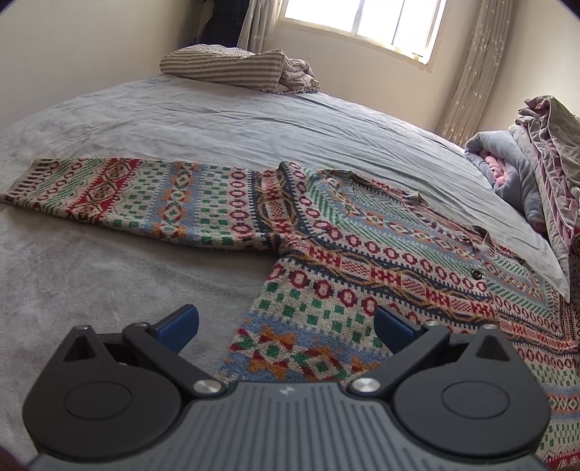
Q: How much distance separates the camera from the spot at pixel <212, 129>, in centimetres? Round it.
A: 46 cm
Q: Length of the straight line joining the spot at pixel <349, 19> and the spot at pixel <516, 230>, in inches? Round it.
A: 88 in
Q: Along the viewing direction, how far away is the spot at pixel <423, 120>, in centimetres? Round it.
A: 197 cm
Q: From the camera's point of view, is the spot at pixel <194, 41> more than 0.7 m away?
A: Yes
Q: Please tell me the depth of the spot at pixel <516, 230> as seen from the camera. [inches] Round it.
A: 19 in
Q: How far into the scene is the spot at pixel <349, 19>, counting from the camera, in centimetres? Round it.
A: 167 cm
